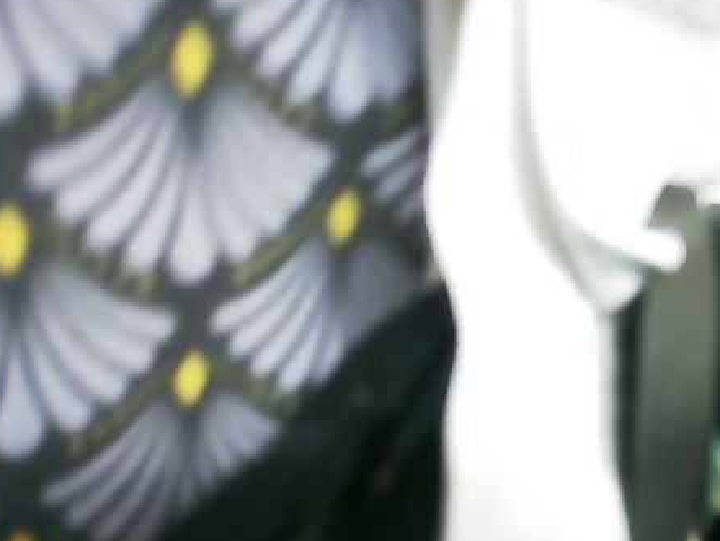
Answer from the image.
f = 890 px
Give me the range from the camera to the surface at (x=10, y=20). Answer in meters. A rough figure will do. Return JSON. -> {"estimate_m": 0.10}
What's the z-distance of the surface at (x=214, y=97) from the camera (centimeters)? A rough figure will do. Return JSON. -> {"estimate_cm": 11}
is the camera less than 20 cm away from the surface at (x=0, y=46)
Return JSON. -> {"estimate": true}
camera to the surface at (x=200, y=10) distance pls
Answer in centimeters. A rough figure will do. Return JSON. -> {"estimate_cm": 11}
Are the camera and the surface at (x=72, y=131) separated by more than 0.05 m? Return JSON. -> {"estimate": true}
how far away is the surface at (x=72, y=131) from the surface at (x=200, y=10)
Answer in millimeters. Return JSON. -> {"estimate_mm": 19}
